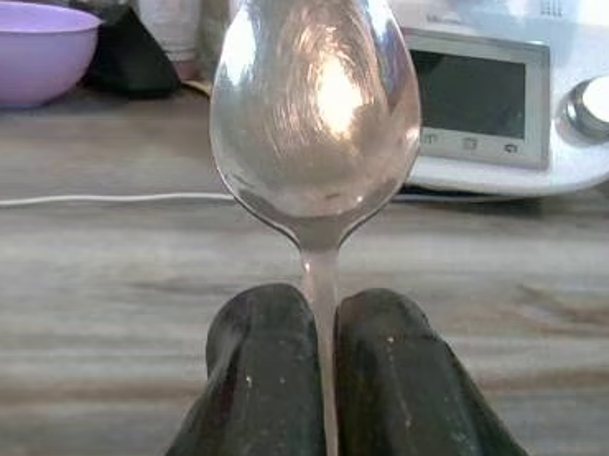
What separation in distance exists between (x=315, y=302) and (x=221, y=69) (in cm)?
5.3

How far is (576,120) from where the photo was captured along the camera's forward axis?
42.7 cm

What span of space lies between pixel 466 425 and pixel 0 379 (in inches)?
7.73

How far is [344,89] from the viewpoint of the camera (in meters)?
0.127

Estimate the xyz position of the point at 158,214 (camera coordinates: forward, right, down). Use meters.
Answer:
(0.356, -0.078, -0.007)

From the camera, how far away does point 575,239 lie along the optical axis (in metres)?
0.409

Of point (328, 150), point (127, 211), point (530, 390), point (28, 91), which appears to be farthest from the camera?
point (28, 91)

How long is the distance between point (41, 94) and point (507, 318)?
37.0 centimetres

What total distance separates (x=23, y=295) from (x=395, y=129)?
0.651 feet

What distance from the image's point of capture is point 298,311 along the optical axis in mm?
90

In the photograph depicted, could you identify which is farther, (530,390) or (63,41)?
(63,41)

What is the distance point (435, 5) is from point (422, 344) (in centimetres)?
40.6

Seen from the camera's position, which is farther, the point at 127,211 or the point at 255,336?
the point at 127,211

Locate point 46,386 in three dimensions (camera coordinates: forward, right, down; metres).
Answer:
(0.219, -0.088, 0.053)

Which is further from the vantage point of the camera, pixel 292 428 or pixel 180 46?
pixel 180 46

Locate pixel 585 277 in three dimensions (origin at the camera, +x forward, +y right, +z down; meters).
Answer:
(0.362, 0.147, 0.026)

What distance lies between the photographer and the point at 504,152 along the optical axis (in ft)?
1.377

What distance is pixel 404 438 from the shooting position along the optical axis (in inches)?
2.44

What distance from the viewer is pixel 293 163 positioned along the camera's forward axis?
124mm

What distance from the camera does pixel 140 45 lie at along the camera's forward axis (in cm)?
56.3

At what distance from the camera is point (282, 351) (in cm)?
7.5

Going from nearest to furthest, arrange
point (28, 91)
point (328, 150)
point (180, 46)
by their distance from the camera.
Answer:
point (328, 150), point (28, 91), point (180, 46)
